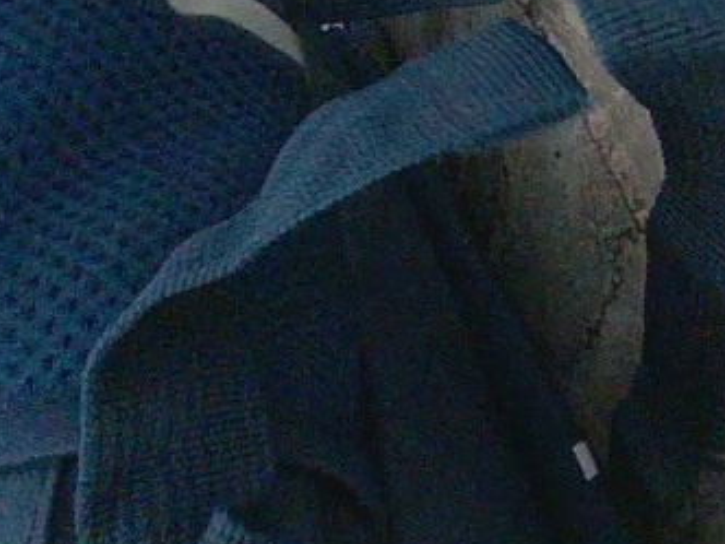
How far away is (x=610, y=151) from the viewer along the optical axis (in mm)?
159

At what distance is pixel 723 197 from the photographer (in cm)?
12.0

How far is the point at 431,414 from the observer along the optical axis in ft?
0.470

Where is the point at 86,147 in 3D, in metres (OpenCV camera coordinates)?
(-0.038, -0.017, 0.129)

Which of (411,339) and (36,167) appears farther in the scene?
(411,339)

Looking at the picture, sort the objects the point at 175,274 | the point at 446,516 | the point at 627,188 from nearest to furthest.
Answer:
the point at 175,274
the point at 446,516
the point at 627,188

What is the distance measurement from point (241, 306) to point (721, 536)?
10.7cm

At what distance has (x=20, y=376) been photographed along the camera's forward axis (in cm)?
11.4

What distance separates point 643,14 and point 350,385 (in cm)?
6.5

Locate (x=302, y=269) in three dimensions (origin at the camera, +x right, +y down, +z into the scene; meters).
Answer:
(-0.008, 0.000, 0.126)

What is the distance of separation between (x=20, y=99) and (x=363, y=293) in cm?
5.6

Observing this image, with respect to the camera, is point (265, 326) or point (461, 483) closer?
point (265, 326)

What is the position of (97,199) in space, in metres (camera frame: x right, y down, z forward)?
(-0.036, -0.010, 0.125)

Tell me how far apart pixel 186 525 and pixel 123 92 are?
0.065 meters

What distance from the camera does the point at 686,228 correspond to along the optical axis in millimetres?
130

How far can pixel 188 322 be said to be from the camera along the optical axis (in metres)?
0.111

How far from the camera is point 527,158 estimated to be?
201 millimetres

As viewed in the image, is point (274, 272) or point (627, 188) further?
point (627, 188)

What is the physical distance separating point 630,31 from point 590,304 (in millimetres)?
97

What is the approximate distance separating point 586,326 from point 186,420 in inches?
4.47

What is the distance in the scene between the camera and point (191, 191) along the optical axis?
0.128 metres

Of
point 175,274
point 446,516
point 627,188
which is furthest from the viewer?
point 627,188

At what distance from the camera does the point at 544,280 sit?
21.3 centimetres
